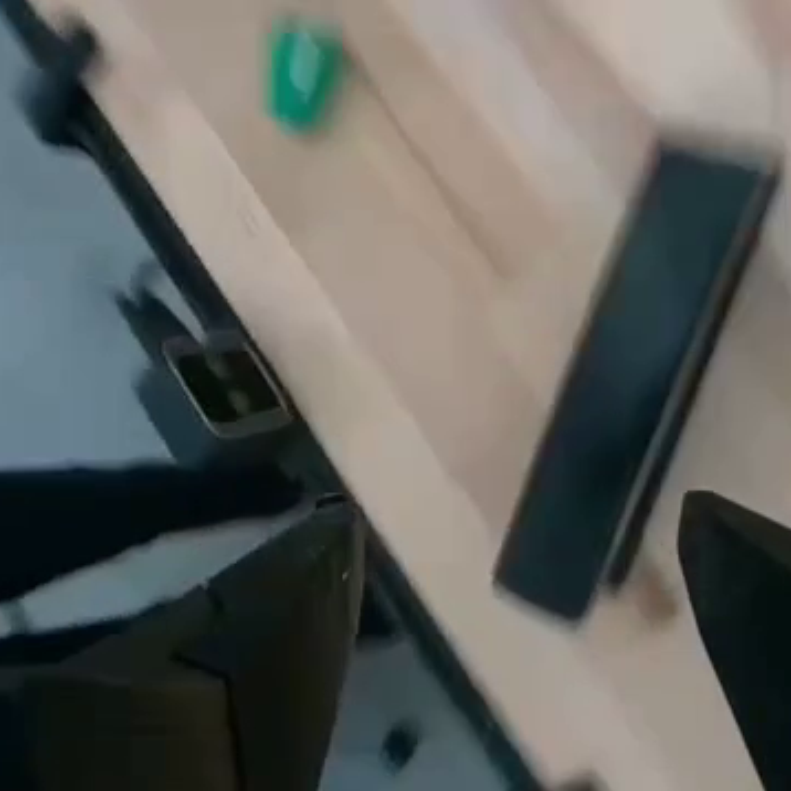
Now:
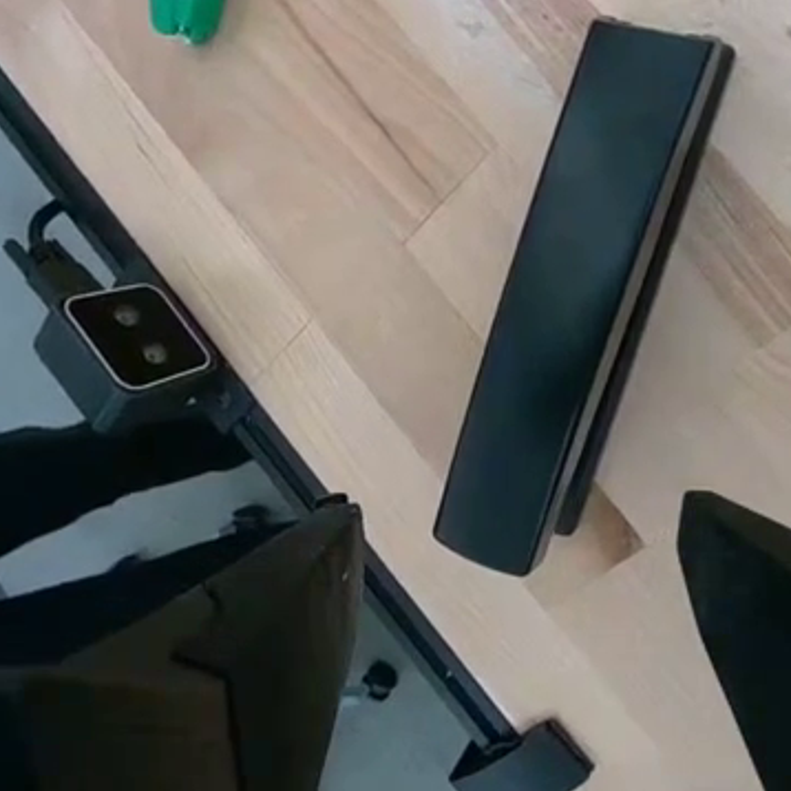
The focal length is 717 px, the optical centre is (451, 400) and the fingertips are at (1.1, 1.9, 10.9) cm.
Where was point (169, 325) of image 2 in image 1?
[254, 379]
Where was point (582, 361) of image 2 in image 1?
[638, 429]
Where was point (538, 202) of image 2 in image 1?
[606, 288]
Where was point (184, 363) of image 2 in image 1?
[264, 415]
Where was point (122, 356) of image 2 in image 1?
[213, 403]
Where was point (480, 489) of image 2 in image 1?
[540, 537]
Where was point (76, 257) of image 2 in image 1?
[172, 310]
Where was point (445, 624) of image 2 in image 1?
[490, 675]
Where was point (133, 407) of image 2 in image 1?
[218, 451]
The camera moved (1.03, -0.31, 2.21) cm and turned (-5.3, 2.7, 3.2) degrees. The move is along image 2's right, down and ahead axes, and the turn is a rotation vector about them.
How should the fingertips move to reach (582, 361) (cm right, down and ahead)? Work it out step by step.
Match in image 1: (638, 429)
Lens distortion: small, but there's too little parallax to triangulate reliably
Estimated depth: about 17.7 cm
Right of the camera = (x - centre x) * depth / focal length = (582 - 451) * 17.7 / 717 = 3.2 cm
Down from the camera = (y - centre y) * depth / focal length = (361 - 400) * 17.7 / 717 = -1.0 cm
From the fingertips = (right, down, depth) - fingertips = (3.2, -1.0, 17.7) - (1.1, 1.9, 10.9) = (2.1, -2.9, 6.8) cm
Is that point where the fingertips would close? no
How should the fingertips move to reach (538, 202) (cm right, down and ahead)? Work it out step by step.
Match in image 1: (606, 288)
Lens distortion: small
With the camera's turn undone = (606, 288) rotated by (5.3, -2.7, -3.2) degrees = (565, 213)
Parallax in x = 565 - 538 = 27 px
Pixels from centre = 565 - 451 = 114 px
Depth = (focal length * move right - pixels from centre * move ahead) / parallax = (717 * 1.03 - 114 * 2.21) / 27 = (738.51 - 251.94) / 27 = 486.57 / 27 = 18.0 cm
Right of the camera = (x - centre x) * depth / focal length = (538 - 451) * 18.0 / 717 = 2.2 cm
Down from the camera = (y - centre y) * depth / focal length = (202 - 400) * 18.0 / 717 = -5.0 cm
From the fingertips = (right, down, depth) - fingertips = (2.2, -5.0, 18.0) - (1.1, 1.9, 10.9) = (1.1, -6.9, 7.1) cm
Is that point where the fingertips would close? no
